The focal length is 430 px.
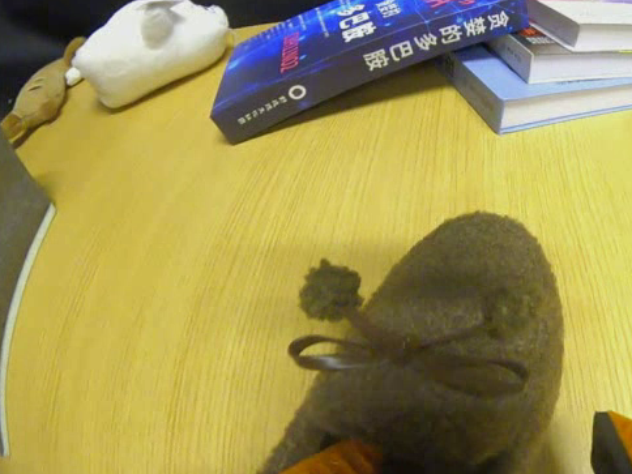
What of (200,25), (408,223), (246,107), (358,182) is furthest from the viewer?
(200,25)

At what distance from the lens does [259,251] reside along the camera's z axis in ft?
0.92

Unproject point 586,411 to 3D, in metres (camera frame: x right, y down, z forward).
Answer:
(0.118, 0.098, 0.155)

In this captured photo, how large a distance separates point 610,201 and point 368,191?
164 mm

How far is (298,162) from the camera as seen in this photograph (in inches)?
12.95

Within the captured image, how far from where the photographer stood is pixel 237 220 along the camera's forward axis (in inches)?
12.07

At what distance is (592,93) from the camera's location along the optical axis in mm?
280

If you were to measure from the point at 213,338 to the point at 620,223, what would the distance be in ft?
0.87

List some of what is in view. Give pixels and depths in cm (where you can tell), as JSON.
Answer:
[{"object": "stacked books", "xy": [573, 59], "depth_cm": 26.4}, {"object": "brown shoe", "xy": [442, 327]}, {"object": "blue book", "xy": [366, 45], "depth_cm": 29.9}]

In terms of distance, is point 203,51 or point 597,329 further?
point 203,51

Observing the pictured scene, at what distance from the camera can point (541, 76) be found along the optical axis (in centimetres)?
27.7

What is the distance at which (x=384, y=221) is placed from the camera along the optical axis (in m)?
0.27

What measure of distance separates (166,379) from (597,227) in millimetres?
289

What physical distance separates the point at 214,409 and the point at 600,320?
8.62 inches

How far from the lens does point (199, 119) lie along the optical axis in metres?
0.42

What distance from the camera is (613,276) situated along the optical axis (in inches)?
7.70

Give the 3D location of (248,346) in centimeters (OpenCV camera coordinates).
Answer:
(-4.2, 6.8, 23.8)

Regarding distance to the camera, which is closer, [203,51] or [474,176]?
[474,176]
